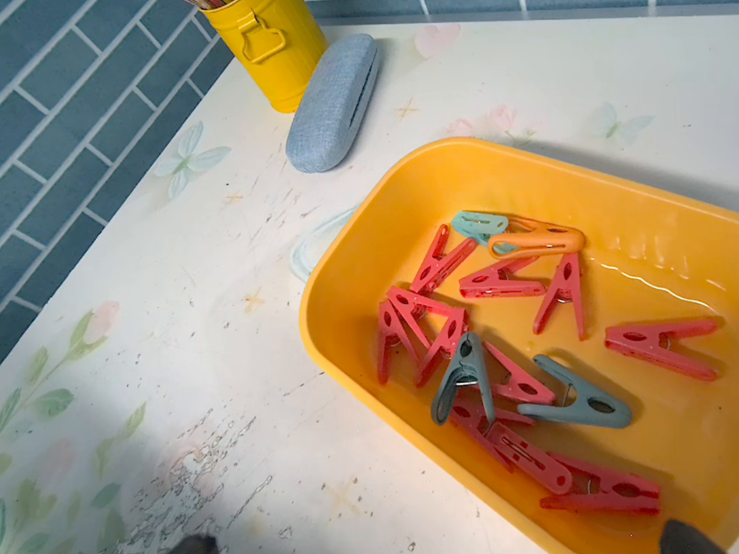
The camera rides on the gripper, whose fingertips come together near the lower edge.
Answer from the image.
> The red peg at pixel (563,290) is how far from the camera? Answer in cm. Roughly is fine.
Around 29 cm
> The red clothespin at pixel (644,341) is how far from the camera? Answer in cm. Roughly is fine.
Around 26 cm
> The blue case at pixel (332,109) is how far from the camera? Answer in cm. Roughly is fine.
Around 43 cm
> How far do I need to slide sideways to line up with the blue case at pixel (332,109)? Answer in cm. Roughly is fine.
Left: 9 cm
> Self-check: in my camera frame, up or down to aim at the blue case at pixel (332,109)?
Up
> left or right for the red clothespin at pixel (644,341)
Right
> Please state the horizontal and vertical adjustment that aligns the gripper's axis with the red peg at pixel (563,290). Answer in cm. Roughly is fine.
Right: 8 cm / down: 4 cm
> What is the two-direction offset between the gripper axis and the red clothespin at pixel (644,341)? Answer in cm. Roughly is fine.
Right: 12 cm / down: 5 cm
